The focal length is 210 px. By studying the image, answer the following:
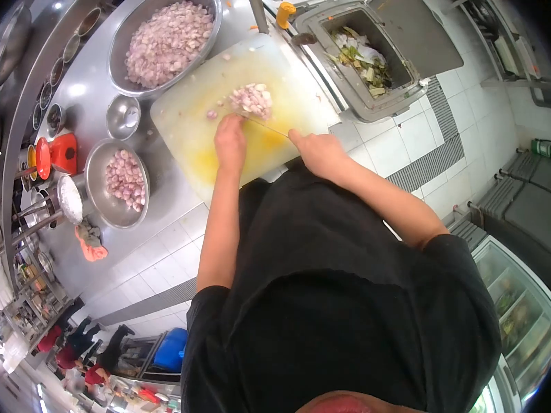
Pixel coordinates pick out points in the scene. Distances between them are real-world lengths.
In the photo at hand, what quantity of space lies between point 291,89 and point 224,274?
0.461 meters

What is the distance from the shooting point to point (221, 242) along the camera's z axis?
412 mm

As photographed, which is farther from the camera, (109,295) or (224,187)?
(109,295)

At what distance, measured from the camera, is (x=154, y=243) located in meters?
1.730

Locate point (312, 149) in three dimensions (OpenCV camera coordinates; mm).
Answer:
(73, -110, 398)

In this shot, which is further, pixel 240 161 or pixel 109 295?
pixel 109 295

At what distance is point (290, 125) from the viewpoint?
50.4 cm

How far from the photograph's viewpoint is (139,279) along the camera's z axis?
192.1 cm

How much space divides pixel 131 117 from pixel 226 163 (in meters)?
0.401

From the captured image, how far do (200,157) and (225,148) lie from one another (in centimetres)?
12.8

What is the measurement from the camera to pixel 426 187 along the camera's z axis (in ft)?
4.751

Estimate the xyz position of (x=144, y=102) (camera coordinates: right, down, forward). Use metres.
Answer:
(-0.380, -0.316, 0.486)

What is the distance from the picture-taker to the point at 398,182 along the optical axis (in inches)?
57.21

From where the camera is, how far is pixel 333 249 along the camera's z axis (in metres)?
0.224

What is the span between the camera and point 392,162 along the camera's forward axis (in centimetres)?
139.3

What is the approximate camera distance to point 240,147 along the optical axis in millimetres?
463

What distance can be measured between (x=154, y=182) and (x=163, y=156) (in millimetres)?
104

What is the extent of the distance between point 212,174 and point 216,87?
0.783ft

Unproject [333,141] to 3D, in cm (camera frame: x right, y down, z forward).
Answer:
(11.7, -12.9, 40.0)

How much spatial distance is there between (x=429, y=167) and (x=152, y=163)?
186.3 cm
